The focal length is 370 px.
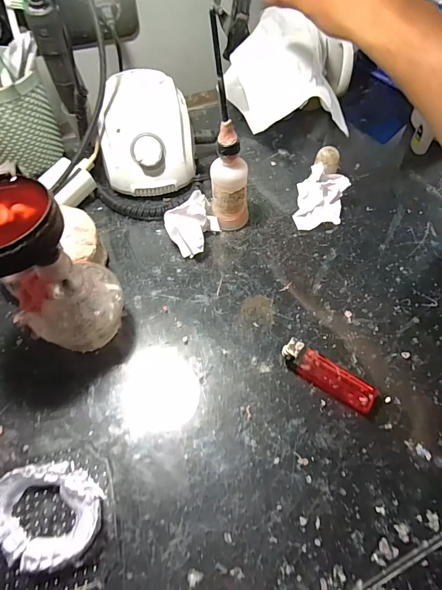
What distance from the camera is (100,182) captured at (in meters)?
0.436

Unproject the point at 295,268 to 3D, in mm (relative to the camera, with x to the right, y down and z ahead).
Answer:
(78, -27, 384)

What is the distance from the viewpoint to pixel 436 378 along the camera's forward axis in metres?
0.323

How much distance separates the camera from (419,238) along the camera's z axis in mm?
405

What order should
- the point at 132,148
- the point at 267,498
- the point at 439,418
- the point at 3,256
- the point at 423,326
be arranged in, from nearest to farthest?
the point at 3,256 → the point at 267,498 → the point at 439,418 → the point at 423,326 → the point at 132,148

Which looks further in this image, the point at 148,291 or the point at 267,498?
the point at 148,291

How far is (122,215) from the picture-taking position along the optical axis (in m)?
0.424

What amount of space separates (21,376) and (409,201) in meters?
0.447

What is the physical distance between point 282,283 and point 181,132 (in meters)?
0.202

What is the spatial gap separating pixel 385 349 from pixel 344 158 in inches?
10.54

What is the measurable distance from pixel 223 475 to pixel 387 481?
4.82 inches

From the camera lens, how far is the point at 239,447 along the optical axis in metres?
0.291

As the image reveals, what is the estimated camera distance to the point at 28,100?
39.1cm

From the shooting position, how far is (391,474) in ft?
0.922

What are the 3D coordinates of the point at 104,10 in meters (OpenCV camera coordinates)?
(-0.139, -0.341, 0.441)

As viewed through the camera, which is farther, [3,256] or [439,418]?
[439,418]

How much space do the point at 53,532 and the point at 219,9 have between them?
22.79 inches

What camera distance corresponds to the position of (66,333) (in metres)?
0.291

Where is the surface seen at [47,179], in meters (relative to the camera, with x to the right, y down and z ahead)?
(-0.182, -0.122, 0.394)

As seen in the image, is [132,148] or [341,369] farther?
[132,148]

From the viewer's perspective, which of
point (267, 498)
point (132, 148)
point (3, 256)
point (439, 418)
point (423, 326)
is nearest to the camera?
point (3, 256)

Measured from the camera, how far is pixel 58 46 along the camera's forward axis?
1.114ft

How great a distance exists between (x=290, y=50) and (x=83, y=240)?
0.311 meters
